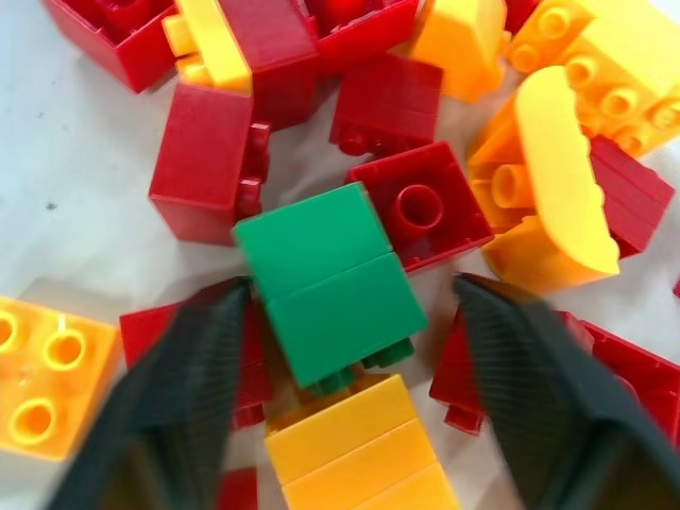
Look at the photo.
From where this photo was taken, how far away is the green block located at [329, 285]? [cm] I'd say 9.2 centimeters.
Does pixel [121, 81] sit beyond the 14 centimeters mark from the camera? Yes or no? no
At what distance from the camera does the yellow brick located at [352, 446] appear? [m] Its depth is about 0.091 meters.
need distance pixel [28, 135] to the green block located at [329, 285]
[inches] Looks like 3.8 inches.
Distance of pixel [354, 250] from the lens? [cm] 9.4 centimeters, roughly.
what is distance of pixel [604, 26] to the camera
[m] About 0.108 meters.
